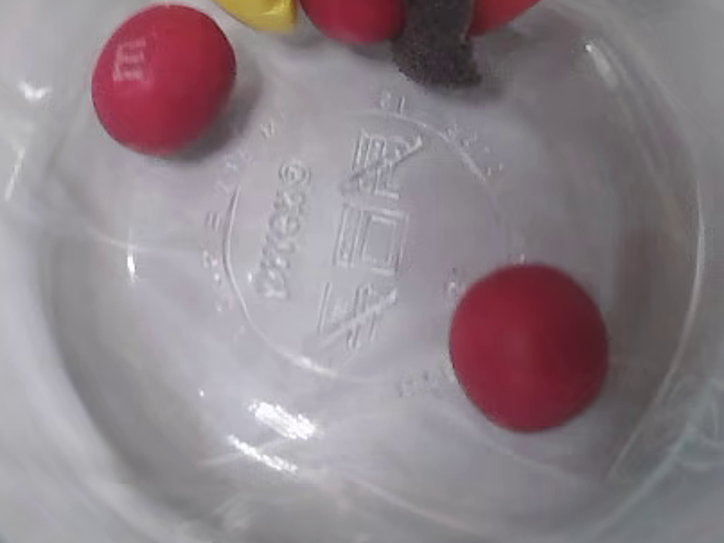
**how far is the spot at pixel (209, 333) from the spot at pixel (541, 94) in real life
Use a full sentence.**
The distance of the spot at pixel (541, 94) from the spot at pixel (209, 333) is about 9.3 centimeters.

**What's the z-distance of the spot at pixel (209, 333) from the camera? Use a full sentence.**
The estimated depth of the spot at pixel (209, 333) from the camera is 10.2 centimeters.

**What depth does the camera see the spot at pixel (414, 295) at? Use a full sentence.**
The camera's distance to the spot at pixel (414, 295) comes out to 9.9 centimeters.

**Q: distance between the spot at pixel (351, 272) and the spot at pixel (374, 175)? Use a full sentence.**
The actual distance between the spot at pixel (351, 272) and the spot at pixel (374, 175) is close to 2.2 centimeters.

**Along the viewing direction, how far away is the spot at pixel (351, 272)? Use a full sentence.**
The spot at pixel (351, 272) appears at a camera distance of 9.9 centimeters.

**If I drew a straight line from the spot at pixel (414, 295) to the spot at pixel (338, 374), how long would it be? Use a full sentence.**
The segment joining the spot at pixel (414, 295) and the spot at pixel (338, 374) has a length of 2.4 centimeters.

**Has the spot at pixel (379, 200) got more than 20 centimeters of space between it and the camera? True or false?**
False

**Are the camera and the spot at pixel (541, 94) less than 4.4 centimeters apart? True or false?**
False

